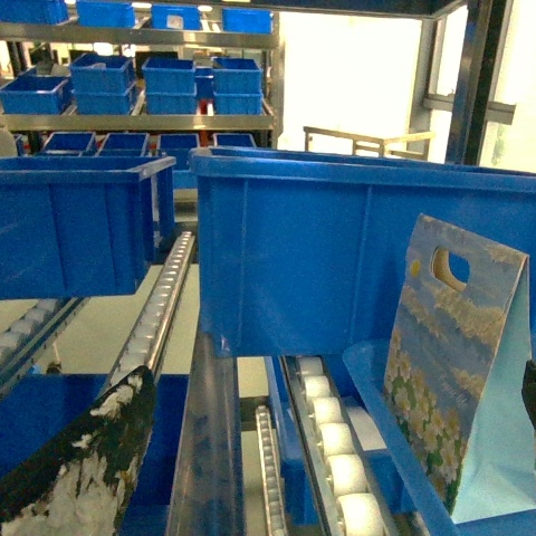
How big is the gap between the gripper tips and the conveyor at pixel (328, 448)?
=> 247 millimetres
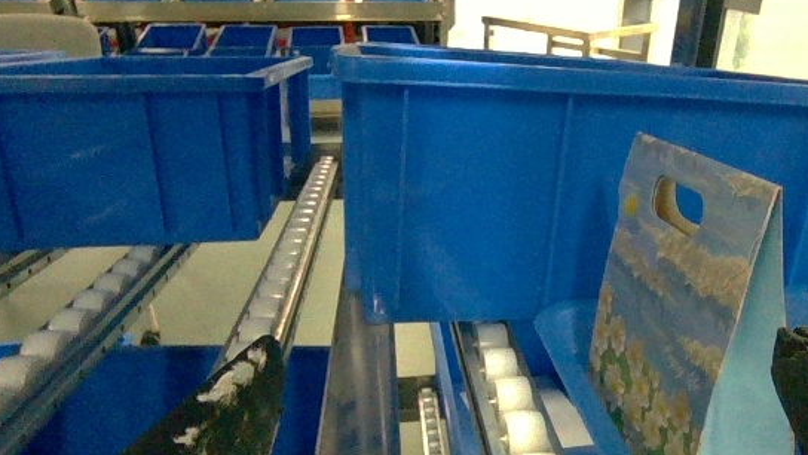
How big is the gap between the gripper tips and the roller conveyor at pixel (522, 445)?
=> 246 millimetres
